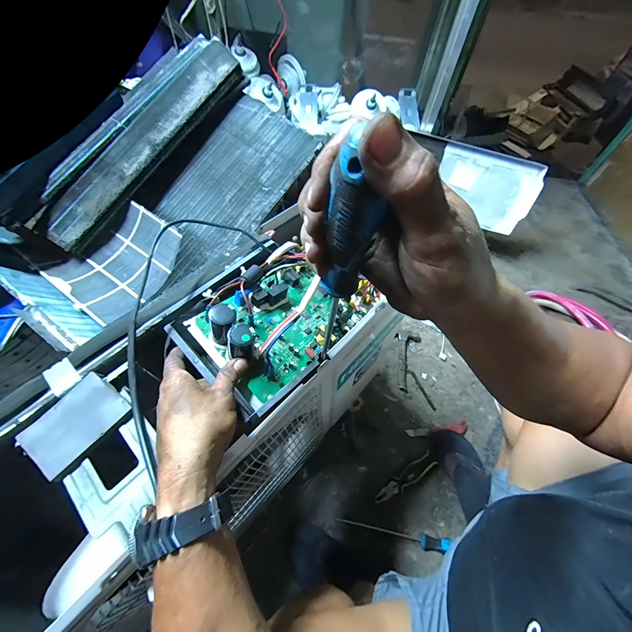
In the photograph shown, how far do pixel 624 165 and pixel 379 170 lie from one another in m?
2.092

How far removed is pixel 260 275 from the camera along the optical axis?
0.375 metres

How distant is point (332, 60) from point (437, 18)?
22.20 inches

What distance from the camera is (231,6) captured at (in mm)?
1090

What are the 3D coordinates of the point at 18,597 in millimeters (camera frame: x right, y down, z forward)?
(-375, 355, 350)

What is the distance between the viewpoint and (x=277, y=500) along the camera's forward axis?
67.8 centimetres

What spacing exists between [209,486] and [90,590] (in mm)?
122

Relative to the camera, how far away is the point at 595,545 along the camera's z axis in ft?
0.686

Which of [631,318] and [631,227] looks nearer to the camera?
[631,318]

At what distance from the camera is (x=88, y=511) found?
0.835 ft

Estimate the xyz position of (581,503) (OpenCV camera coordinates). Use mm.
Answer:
(240, 169, 251)

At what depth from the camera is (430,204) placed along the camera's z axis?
120 mm

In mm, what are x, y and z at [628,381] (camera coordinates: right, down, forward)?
(270, 56, 239)

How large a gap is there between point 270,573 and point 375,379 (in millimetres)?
553

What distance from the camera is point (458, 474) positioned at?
698mm

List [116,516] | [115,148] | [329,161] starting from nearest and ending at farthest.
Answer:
[329,161] → [116,516] → [115,148]

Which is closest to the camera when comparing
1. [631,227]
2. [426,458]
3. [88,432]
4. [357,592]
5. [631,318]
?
[88,432]

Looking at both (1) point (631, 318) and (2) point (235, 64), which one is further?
(1) point (631, 318)

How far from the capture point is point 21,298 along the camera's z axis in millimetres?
450

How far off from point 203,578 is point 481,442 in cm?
83.1

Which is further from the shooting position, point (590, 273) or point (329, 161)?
point (590, 273)

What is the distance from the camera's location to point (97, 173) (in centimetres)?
56.1

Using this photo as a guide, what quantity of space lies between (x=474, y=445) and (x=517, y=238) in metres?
1.073
